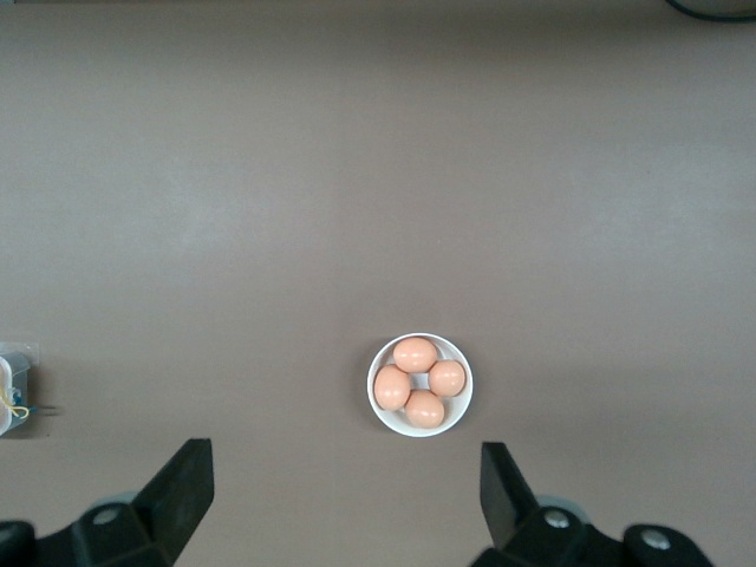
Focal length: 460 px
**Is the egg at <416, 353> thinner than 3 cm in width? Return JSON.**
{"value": false}

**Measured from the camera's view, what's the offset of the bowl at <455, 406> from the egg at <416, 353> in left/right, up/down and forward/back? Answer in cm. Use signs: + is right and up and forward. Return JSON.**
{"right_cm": 4.6, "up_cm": -6.3, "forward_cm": 0.9}

